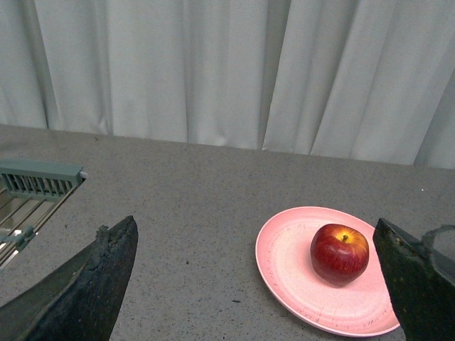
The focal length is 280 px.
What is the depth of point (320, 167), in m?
0.695
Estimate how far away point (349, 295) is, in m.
0.395
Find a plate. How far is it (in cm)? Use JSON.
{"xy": [356, 309], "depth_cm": 38.0}
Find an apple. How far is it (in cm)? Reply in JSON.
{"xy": [338, 250], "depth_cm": 37.5}
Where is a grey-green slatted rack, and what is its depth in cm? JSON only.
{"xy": [35, 187], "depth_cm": 64.3}
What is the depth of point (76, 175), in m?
0.608
